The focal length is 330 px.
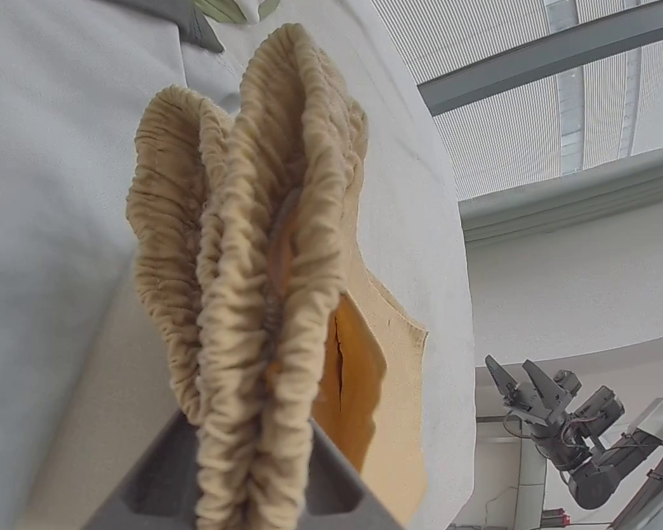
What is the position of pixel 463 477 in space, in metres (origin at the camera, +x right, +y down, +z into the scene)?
(0.399, 0.594, 0.865)

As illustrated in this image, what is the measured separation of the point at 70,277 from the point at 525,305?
2243 millimetres

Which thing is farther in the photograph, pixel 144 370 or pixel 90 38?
pixel 144 370

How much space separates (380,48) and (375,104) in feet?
1.18

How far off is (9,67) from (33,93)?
0.041 feet

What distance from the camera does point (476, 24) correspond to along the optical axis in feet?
3.69

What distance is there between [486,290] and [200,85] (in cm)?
220.2

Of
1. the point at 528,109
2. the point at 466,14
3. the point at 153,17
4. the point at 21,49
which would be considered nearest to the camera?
the point at 21,49

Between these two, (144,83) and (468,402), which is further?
(468,402)

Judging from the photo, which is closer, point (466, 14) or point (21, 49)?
point (21, 49)

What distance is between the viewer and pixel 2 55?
0.06 m

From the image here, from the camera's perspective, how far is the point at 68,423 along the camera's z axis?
90 millimetres

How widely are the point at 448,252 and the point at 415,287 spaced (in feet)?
1.32

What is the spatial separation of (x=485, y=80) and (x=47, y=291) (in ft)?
5.30

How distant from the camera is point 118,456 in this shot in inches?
4.19

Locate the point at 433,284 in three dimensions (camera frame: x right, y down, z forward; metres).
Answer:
(0.194, 0.039, 0.641)

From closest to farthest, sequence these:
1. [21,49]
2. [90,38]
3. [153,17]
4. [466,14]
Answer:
[21,49]
[90,38]
[153,17]
[466,14]

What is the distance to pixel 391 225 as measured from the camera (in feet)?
1.50

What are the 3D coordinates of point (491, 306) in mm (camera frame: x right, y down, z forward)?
(987, 264, 2029)

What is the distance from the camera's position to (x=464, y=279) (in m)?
1.13

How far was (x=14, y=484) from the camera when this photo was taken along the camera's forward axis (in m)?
0.06

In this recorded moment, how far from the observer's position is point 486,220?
6.219ft

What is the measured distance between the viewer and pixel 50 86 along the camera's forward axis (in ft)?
0.24
